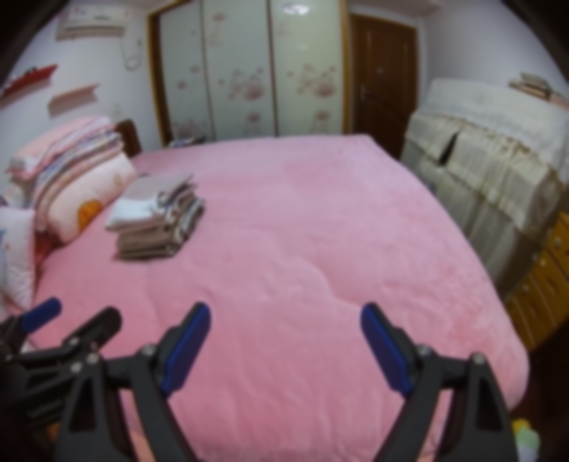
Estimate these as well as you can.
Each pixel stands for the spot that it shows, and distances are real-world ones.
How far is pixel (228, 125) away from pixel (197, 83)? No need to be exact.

64 centimetres.

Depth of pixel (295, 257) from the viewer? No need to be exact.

49 centimetres.

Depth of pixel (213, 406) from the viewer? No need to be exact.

24 centimetres.

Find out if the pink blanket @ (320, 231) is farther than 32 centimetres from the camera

Yes.

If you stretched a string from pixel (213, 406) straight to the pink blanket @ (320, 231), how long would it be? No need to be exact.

46 centimetres.

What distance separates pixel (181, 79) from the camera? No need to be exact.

167 centimetres.

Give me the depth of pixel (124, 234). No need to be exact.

49 centimetres.

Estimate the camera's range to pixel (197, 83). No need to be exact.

171 centimetres.

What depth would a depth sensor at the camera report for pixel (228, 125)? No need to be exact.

204 centimetres.

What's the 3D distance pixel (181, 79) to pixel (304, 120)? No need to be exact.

148 centimetres.

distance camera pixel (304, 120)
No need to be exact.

196 centimetres.

